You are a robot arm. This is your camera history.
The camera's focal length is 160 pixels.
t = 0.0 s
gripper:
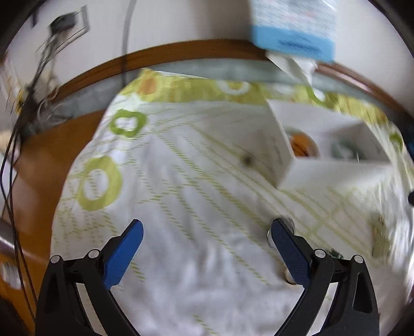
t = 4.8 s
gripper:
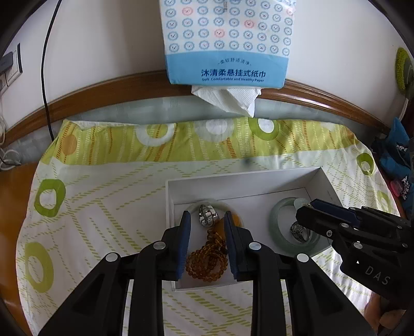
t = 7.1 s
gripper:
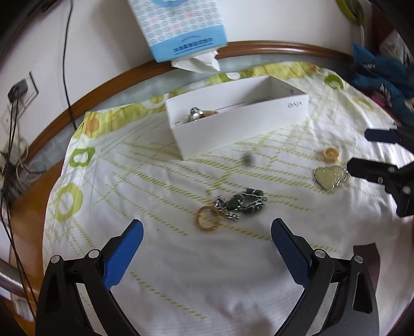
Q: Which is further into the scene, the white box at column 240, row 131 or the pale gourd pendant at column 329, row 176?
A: white box
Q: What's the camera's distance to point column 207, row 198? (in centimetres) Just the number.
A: 14.7
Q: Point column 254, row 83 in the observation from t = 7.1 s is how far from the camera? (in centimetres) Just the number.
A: 22.5
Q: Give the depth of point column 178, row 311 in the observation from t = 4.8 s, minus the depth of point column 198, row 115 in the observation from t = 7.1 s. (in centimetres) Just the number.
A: -11.1
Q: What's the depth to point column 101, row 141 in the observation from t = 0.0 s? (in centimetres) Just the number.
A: 17.0
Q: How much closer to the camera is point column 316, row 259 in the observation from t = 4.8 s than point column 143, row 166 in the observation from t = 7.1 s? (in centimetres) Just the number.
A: 5.8
